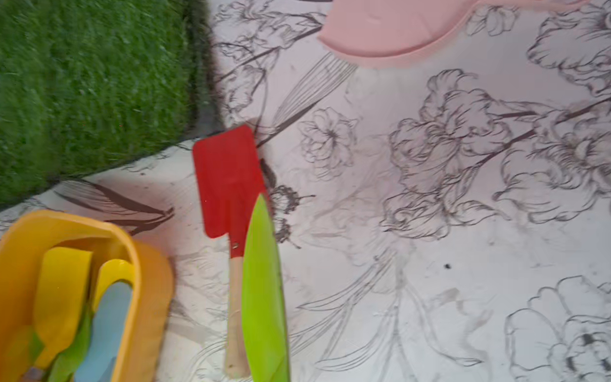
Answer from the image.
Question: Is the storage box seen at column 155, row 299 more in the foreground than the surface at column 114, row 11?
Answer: yes

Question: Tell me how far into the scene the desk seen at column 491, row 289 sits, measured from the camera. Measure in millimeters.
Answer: 244 millimeters

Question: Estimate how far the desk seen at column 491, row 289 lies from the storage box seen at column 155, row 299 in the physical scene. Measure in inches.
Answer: 10.4 inches

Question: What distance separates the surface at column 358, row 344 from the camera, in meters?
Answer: 0.254 meters

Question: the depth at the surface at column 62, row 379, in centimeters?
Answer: 26.7 centimeters

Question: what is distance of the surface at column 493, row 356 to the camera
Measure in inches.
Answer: 9.1 inches

